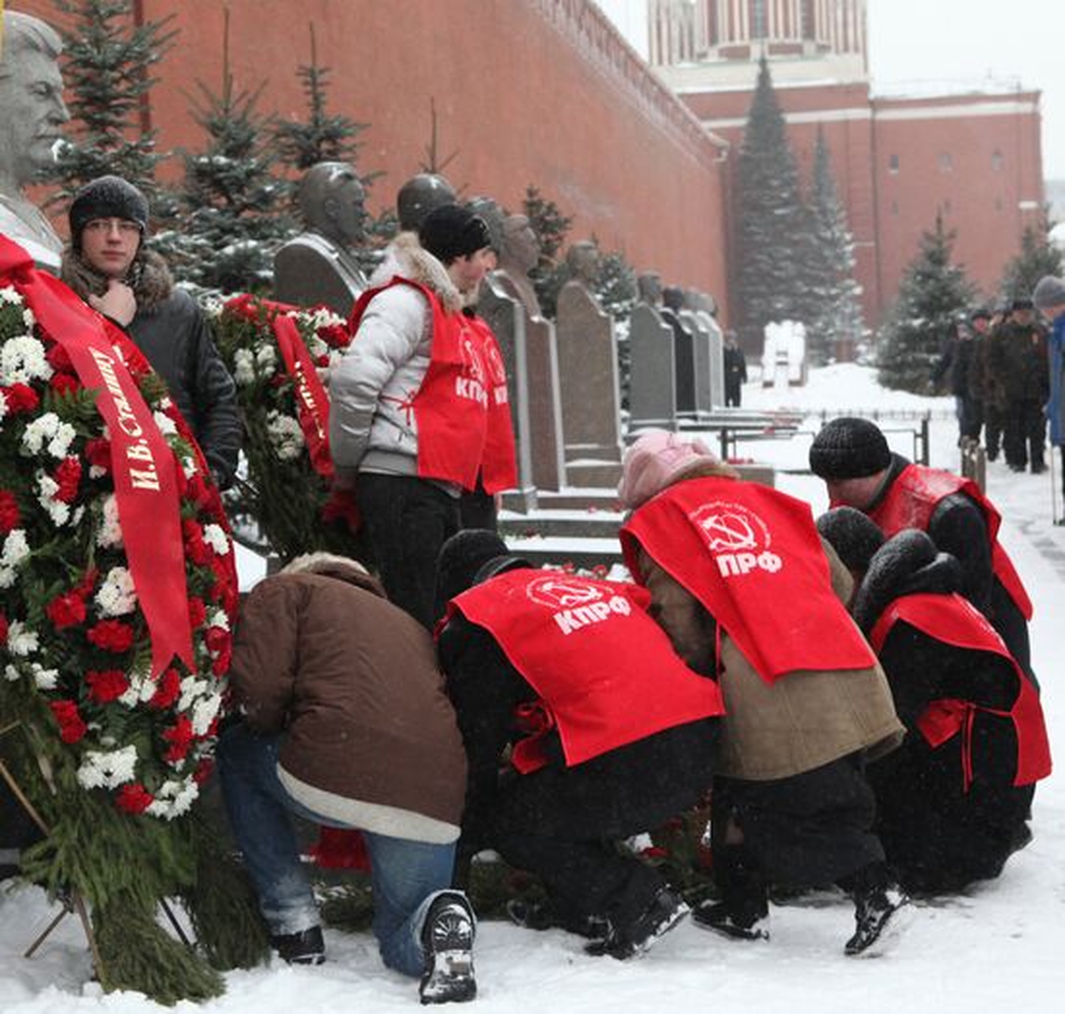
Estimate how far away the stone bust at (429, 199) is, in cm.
829.7
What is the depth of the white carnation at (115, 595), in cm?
331.1
